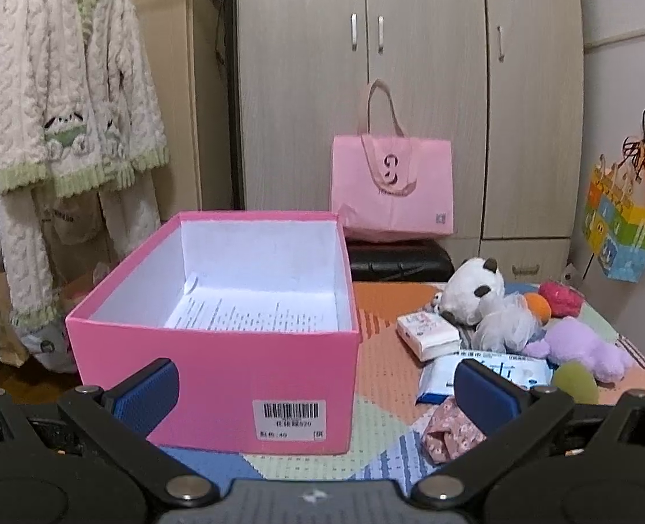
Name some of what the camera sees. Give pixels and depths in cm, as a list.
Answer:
- panda plush (471, 289): 45.6 cm
- robe (71, 84): 81.1 cm
- open pink box (214, 361): 26.3 cm
- green sponge (576, 382): 31.6 cm
- floral scrunchie (449, 430): 29.1 cm
- purple plush (584, 347): 36.6 cm

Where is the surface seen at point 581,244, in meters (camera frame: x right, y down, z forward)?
(0.839, -0.058, 1.215)

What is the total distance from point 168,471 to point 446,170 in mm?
1088

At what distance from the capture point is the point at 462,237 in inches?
48.85

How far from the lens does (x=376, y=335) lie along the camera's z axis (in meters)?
0.47

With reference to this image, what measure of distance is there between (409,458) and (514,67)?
115.3 centimetres

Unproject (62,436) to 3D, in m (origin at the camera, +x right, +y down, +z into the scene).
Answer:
(-0.055, 0.037, 0.074)

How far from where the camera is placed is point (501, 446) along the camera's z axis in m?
0.07

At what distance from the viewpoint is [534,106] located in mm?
1102

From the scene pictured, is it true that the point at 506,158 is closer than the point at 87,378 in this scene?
No

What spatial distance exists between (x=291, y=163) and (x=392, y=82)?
356 millimetres

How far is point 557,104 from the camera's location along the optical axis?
109.8cm

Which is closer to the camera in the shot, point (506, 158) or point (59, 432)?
point (59, 432)

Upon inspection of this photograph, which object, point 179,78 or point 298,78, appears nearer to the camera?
point 298,78

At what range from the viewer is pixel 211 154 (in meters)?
1.33

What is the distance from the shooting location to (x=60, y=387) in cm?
128.5

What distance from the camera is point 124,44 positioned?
0.97 meters

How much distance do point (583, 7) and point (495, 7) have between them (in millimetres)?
370
